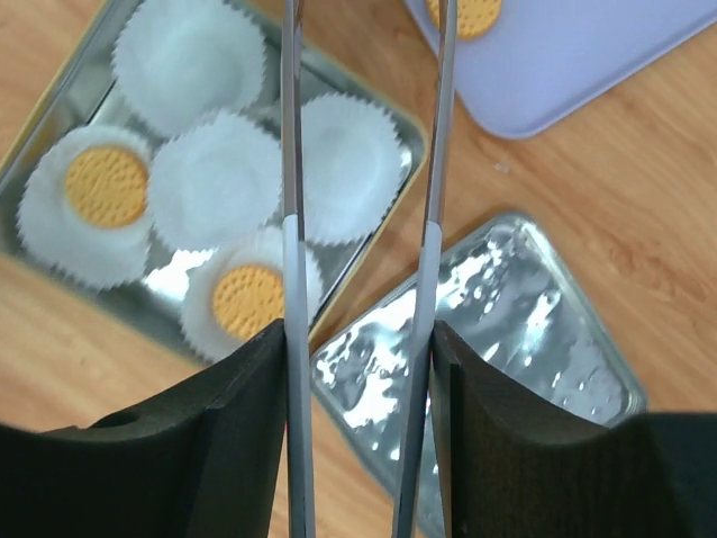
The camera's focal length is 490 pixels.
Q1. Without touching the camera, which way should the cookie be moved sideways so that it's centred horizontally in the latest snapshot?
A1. right

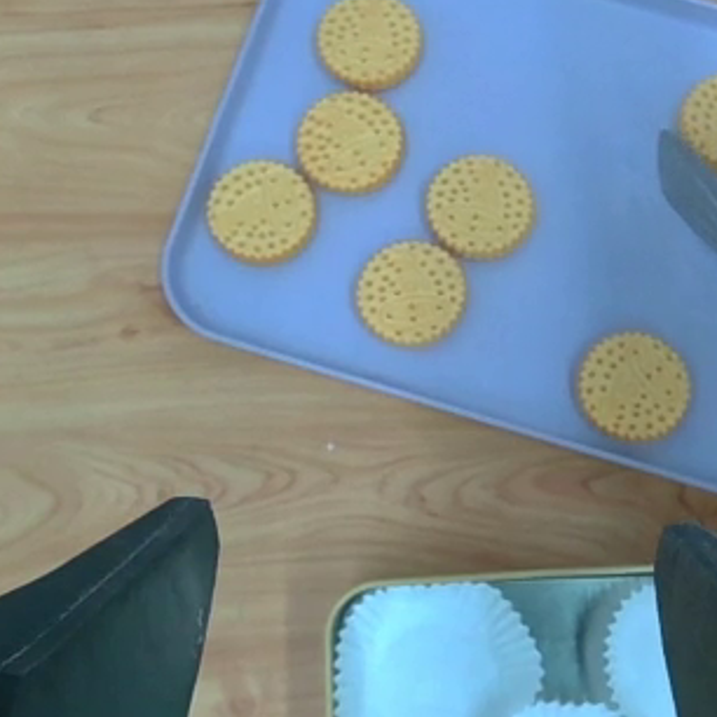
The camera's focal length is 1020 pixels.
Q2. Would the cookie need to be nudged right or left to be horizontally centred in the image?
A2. left

